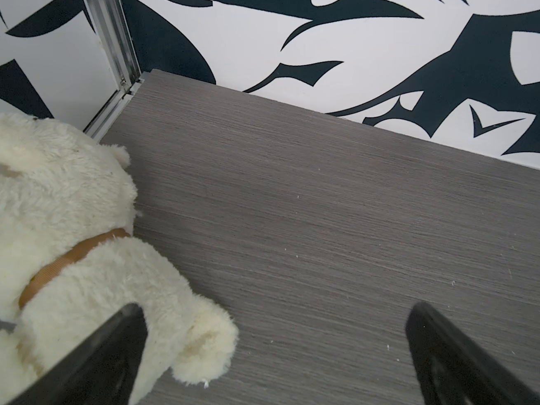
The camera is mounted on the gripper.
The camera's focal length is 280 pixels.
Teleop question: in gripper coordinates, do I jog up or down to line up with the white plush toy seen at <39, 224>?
down

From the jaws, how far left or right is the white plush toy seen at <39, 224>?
left 16.7 cm

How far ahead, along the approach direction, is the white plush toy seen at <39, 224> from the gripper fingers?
around 9.7 cm

